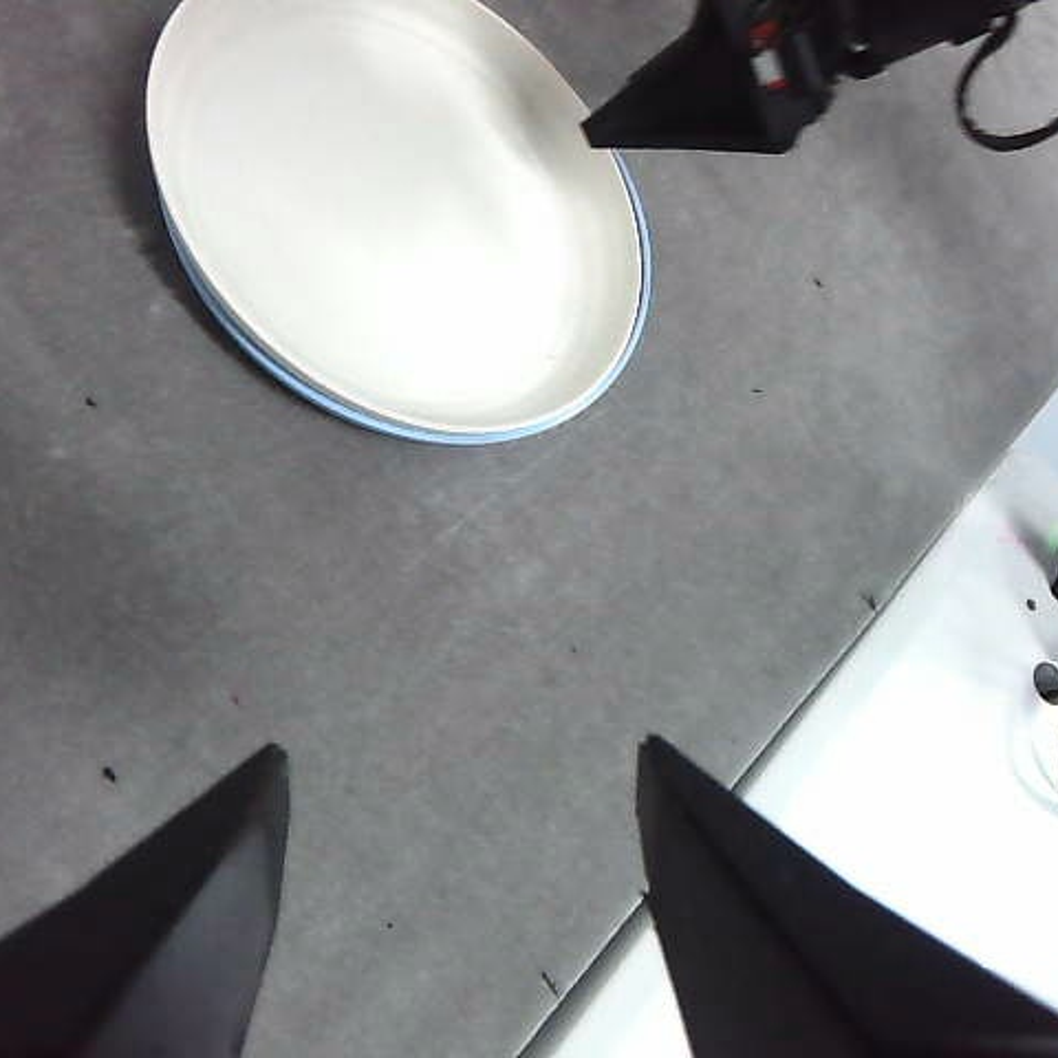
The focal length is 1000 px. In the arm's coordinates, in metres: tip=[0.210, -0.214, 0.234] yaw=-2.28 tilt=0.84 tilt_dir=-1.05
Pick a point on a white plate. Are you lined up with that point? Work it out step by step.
White plate: at (397, 219)
Spot straight below the gripper: (234, 895)
Offset right in the picture ≈ 0.040 m
Offset up in the picture ≈ 0.256 m
Picture right, in the arm's axes = (cos(yaw), sin(yaw)) = (cos(-2.28), sin(-2.28)) = (-0.651, -0.759)
Picture up, in the arm's axes = (-sin(yaw), cos(yaw)) = (0.759, -0.651)
Move = offset right × picture right + offset up × picture up = 0.040 × (-0.651, -0.759) + 0.256 × (0.759, -0.651) = (0.168, -0.197) m
New position = tip + move = (0.210, -0.214) + (0.168, -0.197) = (0.378, -0.411) m
Length of the move = √(0.168² + (-0.197)²) = 0.259 m
Lined up (within 0.02 m)? 0.259 ≥ 0.02, so no
